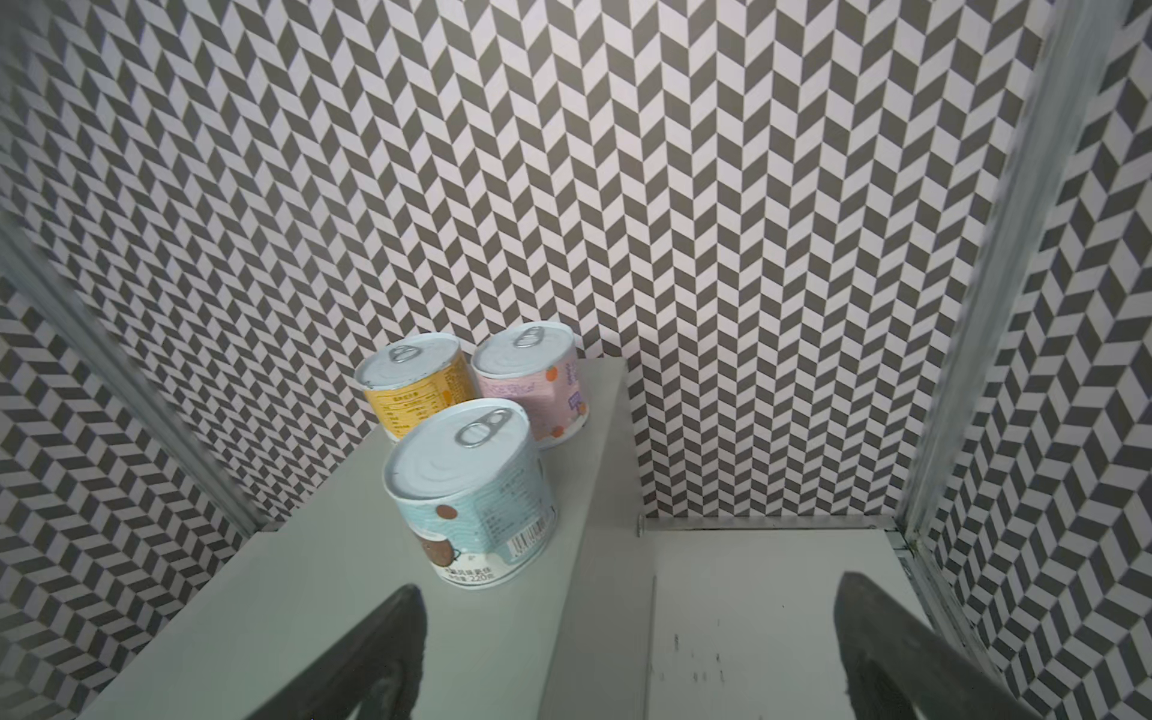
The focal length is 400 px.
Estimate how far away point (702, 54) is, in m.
0.33
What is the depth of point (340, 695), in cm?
6.9
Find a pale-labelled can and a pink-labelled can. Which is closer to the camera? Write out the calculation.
Pale-labelled can: pixel (465, 483), depth ≈ 17.0 cm
Pink-labelled can: pixel (525, 361), depth ≈ 25.5 cm
Comparison: 17.0 < 25.5
Closer to the camera: pale-labelled can
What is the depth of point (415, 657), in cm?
9.2
